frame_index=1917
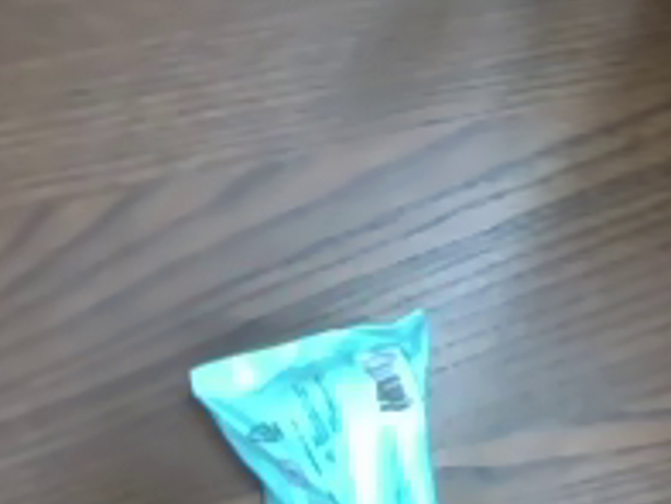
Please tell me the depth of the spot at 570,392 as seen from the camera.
Roughly 16.3 inches.
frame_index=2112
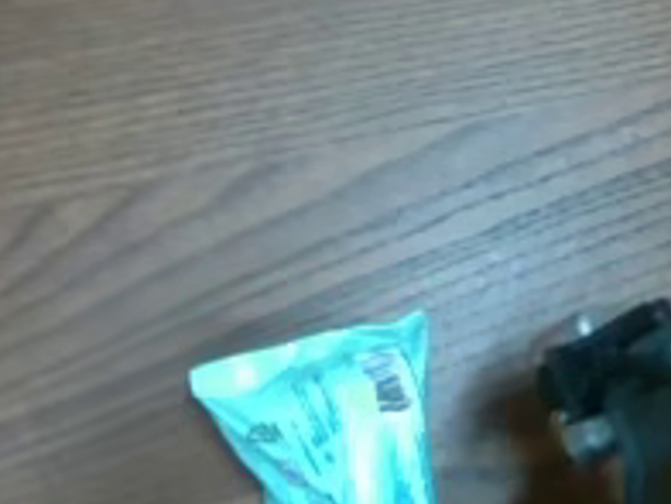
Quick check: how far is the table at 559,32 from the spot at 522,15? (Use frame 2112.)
Roughly 0.7 inches.
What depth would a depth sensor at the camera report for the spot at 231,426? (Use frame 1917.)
Roughly 15.5 inches.
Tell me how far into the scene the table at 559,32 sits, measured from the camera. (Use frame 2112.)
Roughly 17.3 inches.
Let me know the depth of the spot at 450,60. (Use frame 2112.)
Roughly 17.2 inches.
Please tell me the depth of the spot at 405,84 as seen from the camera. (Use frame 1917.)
Roughly 17.1 inches.
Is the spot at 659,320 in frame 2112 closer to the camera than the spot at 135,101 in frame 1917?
Yes.
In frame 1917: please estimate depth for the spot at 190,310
Roughly 16.6 inches.
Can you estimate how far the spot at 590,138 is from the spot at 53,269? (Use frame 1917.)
Roughly 8.2 inches.
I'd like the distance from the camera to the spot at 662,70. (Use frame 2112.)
Roughly 17.1 inches.
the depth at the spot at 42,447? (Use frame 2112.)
Roughly 16.3 inches.
